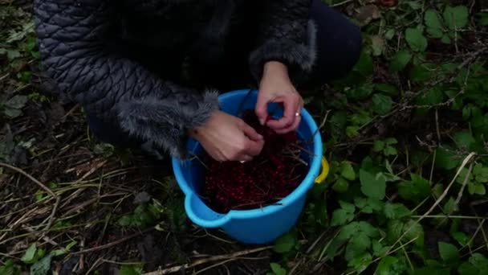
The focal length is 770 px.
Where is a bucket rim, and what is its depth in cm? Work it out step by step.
Pixel: (266, 208)
Edges: (186, 208), (321, 152)
Size in the image = √((321 - 186)² + (208 - 152)²) = 146 px
Real size ≈ 27.3 cm
Distance = focal length × real size / size in the image = 770 × 27.3 / 146 = 144.0 cm
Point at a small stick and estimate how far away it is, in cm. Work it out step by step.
Pixel: (438, 199)
Edges: (388, 253), (474, 153)
Size in the image = √((474 - 388)² + (253 - 153)²) = 132 px
Real size ≈ 26.8 cm
Distance = focal length × real size / size in the image = 770 × 26.8 / 132 = 156.3 cm
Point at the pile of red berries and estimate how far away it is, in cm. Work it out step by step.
Pixel: (253, 174)
Edges: (205, 200), (297, 141)
Size in the image = √((297 - 205)² + (200 - 141)²) = 109 px
Real size ≈ 21.8 cm
Distance = focal length × real size / size in the image = 770 × 21.8 / 109 = 154.0 cm
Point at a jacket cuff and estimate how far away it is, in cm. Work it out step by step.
Pixel: (167, 120)
Edges: (120, 125), (218, 108)
Size in the image = √((218 - 120)² + (125 - 108)²) = 99 px
Real size ≈ 18.2 cm
Distance = focal length × real size / size in the image = 770 × 18.2 / 99 = 141.6 cm
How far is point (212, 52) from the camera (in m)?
1.627
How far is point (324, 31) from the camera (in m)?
1.800
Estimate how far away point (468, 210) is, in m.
1.664
